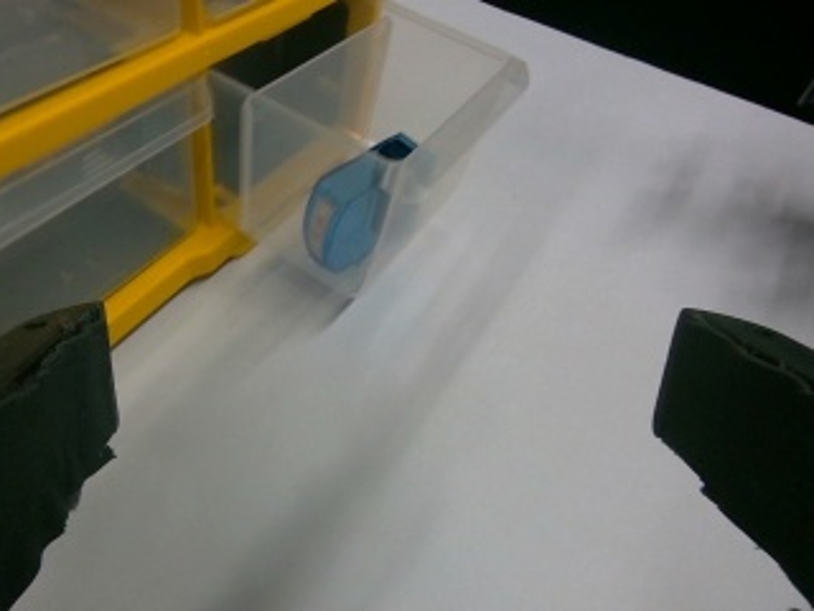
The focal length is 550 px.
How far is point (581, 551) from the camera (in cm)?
22.2
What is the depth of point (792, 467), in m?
0.07
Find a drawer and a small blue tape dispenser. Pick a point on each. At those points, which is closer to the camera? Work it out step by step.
Drawer: at (47, 240), depth ≈ 19.5 cm
Small blue tape dispenser: at (349, 197), depth ≈ 21.9 cm
Compare the depths: 19.5 < 21.9
Closer: drawer
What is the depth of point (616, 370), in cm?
28.3
